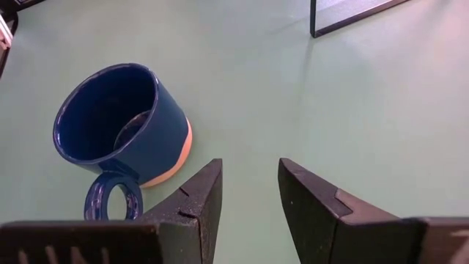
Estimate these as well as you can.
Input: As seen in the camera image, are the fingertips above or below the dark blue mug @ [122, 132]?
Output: below
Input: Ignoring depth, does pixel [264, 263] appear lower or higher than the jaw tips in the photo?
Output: lower
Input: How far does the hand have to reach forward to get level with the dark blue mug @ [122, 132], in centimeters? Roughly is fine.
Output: 17
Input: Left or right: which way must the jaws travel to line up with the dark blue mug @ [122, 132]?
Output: left
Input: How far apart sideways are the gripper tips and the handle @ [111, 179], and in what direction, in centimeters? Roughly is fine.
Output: 11 to the left
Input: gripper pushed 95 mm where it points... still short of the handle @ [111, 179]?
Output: nope
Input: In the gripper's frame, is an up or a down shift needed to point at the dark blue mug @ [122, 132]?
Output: down
